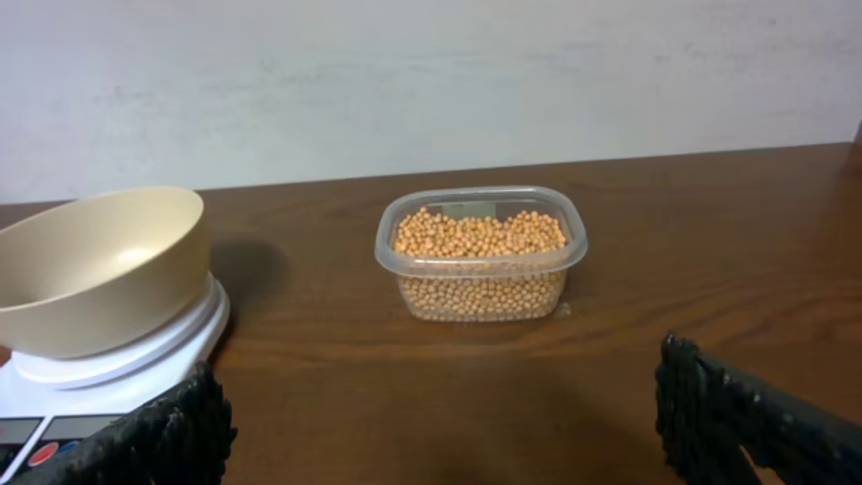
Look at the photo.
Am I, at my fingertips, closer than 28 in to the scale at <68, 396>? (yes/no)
yes

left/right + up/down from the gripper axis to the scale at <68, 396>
9.6 in left; 5.8 in down

